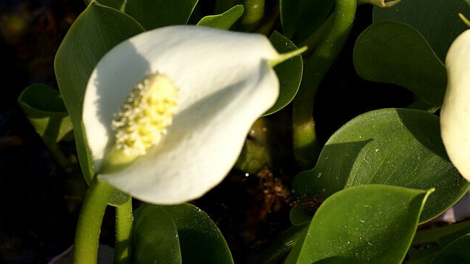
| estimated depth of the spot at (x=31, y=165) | 329 millimetres |
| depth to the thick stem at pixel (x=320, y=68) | 283 millimetres |
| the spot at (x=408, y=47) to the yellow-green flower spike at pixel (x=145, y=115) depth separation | 50 millimetres |
